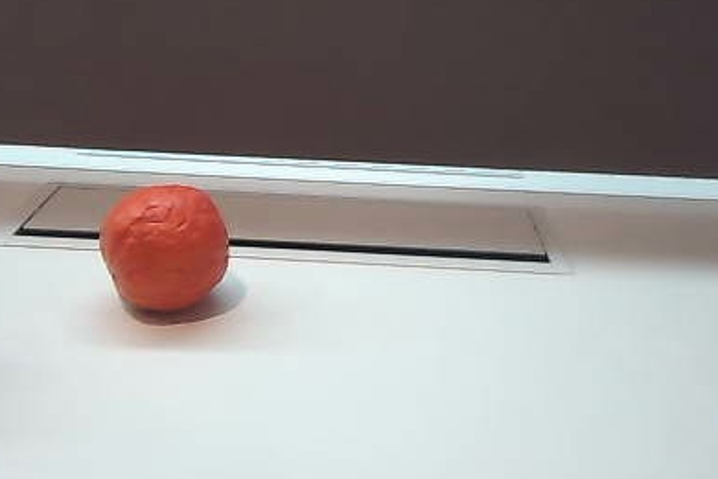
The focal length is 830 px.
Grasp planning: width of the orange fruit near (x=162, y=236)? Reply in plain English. The orange fruit near (x=162, y=236) is approximately 7.0 cm in width.
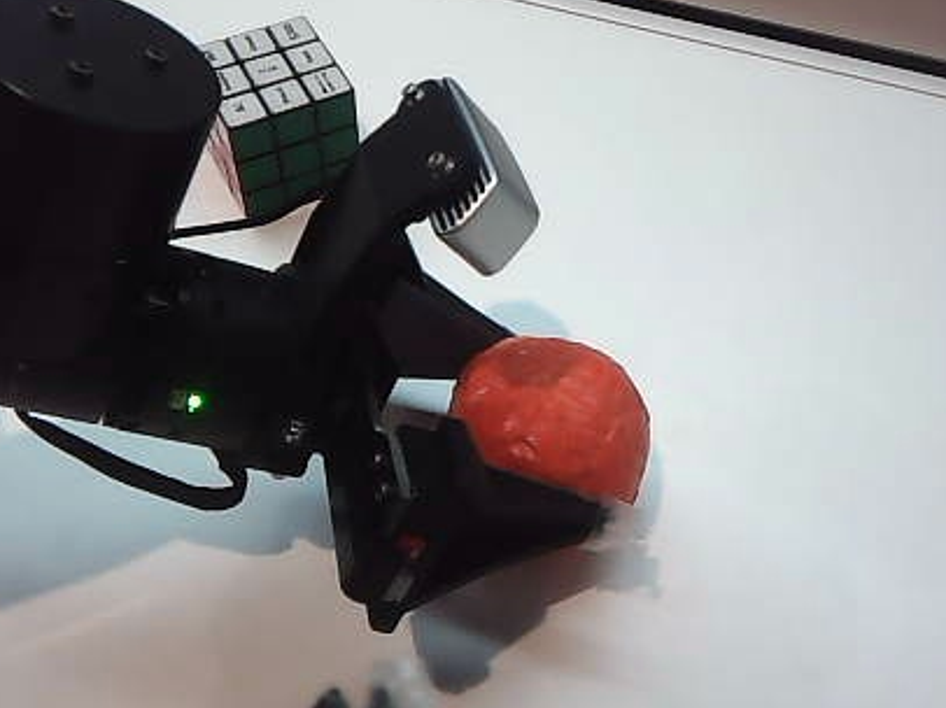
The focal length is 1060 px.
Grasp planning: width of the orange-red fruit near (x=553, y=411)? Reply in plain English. The orange-red fruit near (x=553, y=411) is approximately 6.5 cm in width.
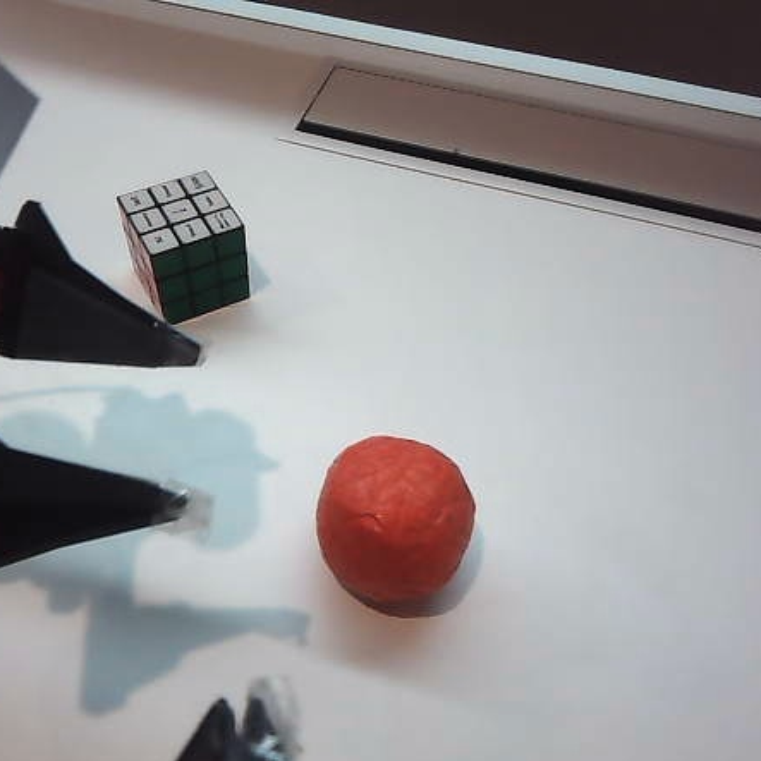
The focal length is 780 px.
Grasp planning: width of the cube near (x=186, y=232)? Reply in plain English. The cube near (x=186, y=232) is approximately 7.0 cm in width.
